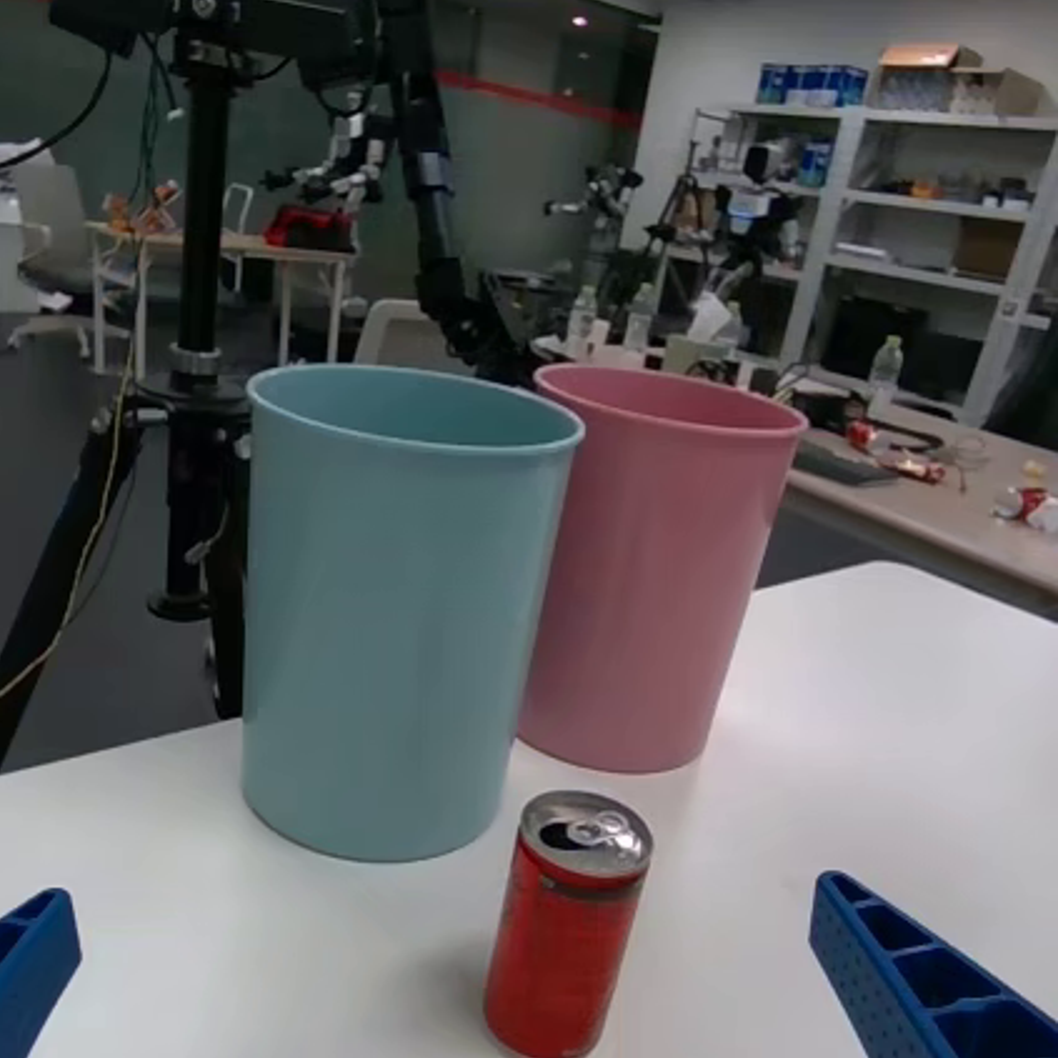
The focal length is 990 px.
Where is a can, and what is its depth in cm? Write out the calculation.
Position in the image: (571, 931)
Opposite edges: (500, 916), (625, 943)
Apparent span = √((625 - 500)² + (943 - 916)²) = 128 px
Actual span ≈ 4.9 cm
Depth = focal length · actual span / apparent span = 990 · 4.9 / 128 = 37.9 cm
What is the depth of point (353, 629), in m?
0.45
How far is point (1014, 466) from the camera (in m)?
2.17
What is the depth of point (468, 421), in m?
0.55
